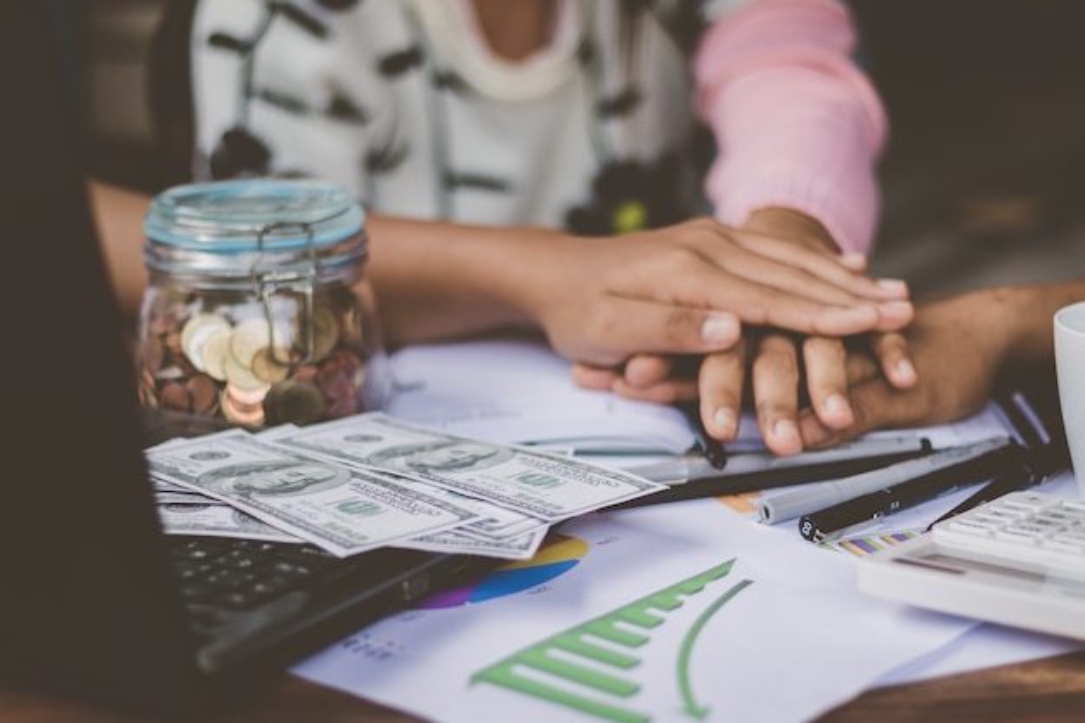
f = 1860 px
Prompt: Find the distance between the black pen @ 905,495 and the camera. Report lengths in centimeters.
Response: Maybe 72.2cm.

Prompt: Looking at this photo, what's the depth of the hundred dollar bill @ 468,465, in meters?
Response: That's 0.720m.

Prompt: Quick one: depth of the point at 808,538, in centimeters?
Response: About 69.7cm from the camera.

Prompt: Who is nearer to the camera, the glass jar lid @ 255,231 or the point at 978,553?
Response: The point at 978,553 is in front.

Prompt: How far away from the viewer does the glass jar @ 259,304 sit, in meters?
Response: Looks like 0.794m.

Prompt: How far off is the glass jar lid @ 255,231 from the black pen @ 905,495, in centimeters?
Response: It's about 29.2cm.

